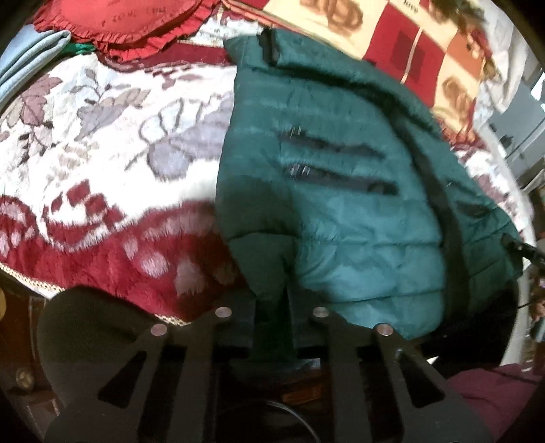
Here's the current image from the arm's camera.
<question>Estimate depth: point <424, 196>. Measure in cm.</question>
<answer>17.0cm.</answer>
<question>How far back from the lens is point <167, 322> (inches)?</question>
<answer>5.3in.</answer>
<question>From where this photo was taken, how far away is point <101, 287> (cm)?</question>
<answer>12.6cm.</answer>
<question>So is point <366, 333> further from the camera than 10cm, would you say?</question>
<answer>No.</answer>
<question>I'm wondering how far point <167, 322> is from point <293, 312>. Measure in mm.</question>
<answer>111mm.</answer>
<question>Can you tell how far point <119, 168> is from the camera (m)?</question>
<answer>0.159m.</answer>
